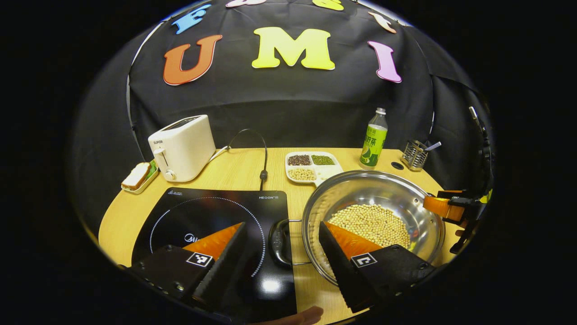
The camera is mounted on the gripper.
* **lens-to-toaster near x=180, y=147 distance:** 27.5 centimetres.
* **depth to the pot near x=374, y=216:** 21.5 centimetres.
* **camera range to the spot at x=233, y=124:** 56.0 centimetres.
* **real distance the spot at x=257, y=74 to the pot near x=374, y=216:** 63.8 centimetres.
